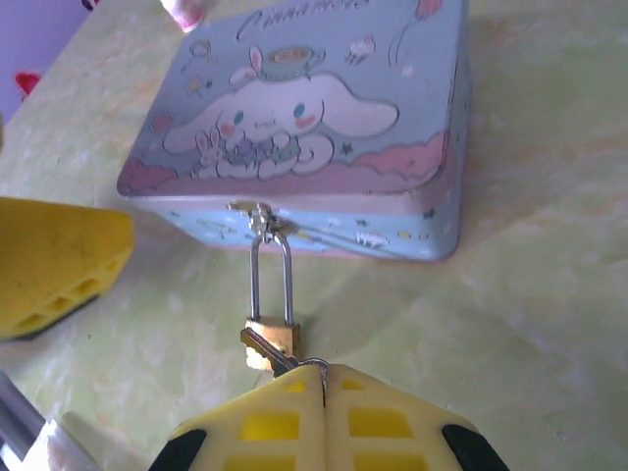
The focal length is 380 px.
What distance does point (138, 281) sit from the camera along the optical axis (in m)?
0.278

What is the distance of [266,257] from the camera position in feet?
0.789

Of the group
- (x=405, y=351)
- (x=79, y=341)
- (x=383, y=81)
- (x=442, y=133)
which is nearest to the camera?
(x=442, y=133)

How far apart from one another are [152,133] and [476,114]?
187 mm

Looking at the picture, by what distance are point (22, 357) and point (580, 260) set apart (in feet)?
1.244

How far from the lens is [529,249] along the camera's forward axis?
0.180 m

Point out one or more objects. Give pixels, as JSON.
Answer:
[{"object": "key", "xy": [267, 354]}, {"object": "thin wire ring", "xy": [312, 362]}]

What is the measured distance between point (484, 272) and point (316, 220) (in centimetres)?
8.5

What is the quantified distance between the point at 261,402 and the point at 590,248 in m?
0.167

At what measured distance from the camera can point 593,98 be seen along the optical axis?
19.8 centimetres

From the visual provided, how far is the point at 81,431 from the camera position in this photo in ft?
0.791

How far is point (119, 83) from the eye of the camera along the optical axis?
42.4 cm

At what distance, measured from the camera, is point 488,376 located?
165 mm

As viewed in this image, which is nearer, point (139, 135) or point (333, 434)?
point (333, 434)

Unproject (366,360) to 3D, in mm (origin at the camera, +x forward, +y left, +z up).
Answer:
(190, -25, -62)

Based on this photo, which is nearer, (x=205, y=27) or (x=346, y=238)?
(x=346, y=238)

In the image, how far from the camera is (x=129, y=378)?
244mm

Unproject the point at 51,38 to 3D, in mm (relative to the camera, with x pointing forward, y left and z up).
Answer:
(591, 414, 309)
